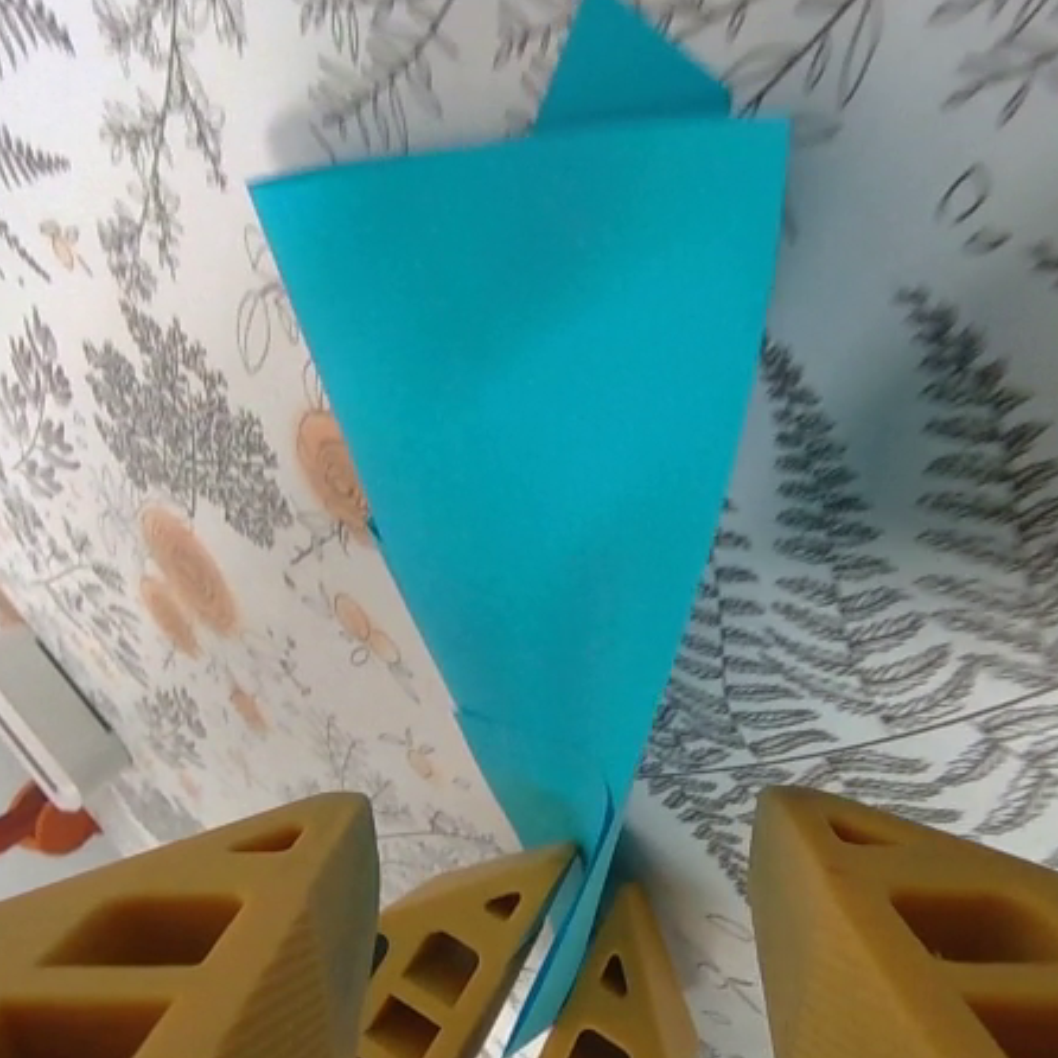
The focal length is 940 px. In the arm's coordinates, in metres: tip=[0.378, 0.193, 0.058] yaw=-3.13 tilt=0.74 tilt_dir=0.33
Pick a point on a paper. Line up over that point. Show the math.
Paper: at (534, 309)
Where the gripper would land: (784, 604)
Gap right in the image ≈ -0.038 m
Gap up in the image ≈ 0.031 m
Image right, in the arm's axes = (cos(yaw), sin(yaw)) = (cos(-3.13), sin(-3.13)) = (-1.000, -0.012)
Image up, in the arm's axes = (-sin(yaw), cos(yaw)) = (0.012, -1.000)
Move = gap right · image right + gap up · image up = -0.038 · (-1.000, -0.012) + 0.031 · (0.012, -1.000) = (0.038, -0.031) m
Goal = tip + move = (0.378, 0.193) + (0.038, -0.031) = (0.416, 0.162) m
Length of the move = √(0.038² + (-0.031)²) = 0.049 m
Lined up before moving (within 0.02 m)? 0.049 ≥ 0.02, so no
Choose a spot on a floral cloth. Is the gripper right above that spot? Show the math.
Floral cloth: at (1009, 603)
Where the gripper would land: (784, 604)
Gap right in the image ≈ 0.023 m
Gap up in the image ≈ 0.015 m
Image right, in the arm's axes = (cos(yaw), sin(yaw)) = (cos(-3.13), sin(-3.13)) = (-1.000, -0.012)
Image up, in the arm's axes = (-sin(yaw), cos(yaw)) = (0.012, -1.000)
Move = gap right · image right + gap up · image up = 0.023 · (-1.000, -0.012) + 0.015 · (0.012, -1.000) = (-0.023, -0.015) m
Goal = tip + move = (0.378, 0.193) + (-0.023, -0.015) = (0.355, 0.178) m
Length of the move = √((-0.023)² + (-0.015)²) = 0.027 m
Lined up (within 0.02 m)? 0.027 ≥ 0.02, so no
